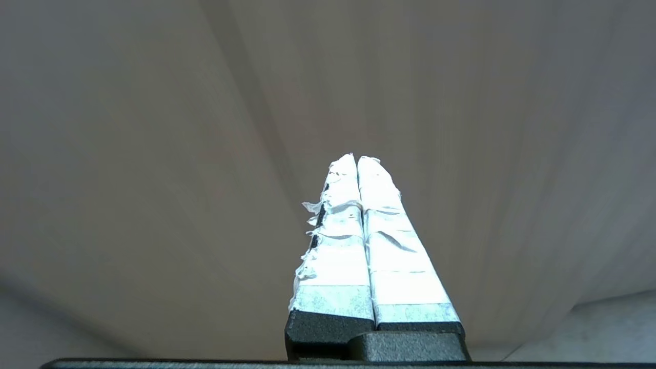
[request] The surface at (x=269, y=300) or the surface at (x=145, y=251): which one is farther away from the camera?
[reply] The surface at (x=269, y=300)
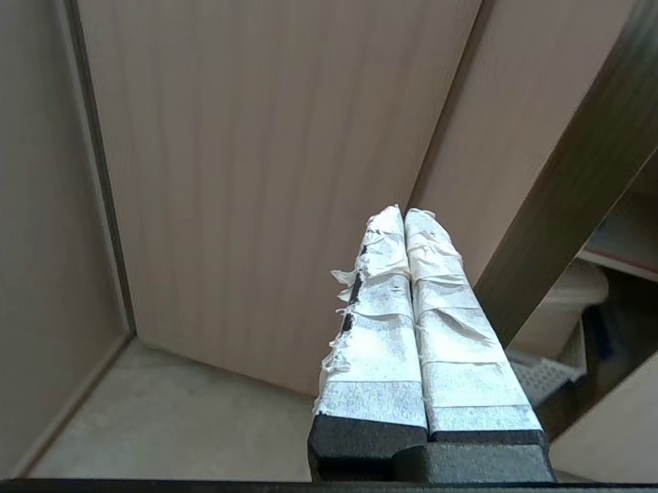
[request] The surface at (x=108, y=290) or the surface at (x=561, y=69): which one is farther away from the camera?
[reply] The surface at (x=108, y=290)
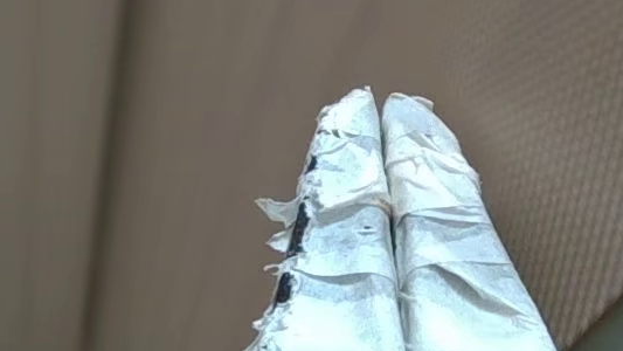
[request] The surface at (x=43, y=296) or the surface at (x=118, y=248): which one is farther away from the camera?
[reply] The surface at (x=43, y=296)
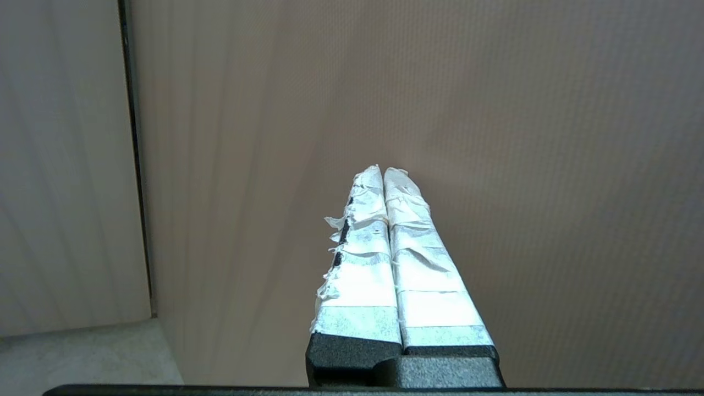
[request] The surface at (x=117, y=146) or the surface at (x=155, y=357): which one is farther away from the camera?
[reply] The surface at (x=155, y=357)
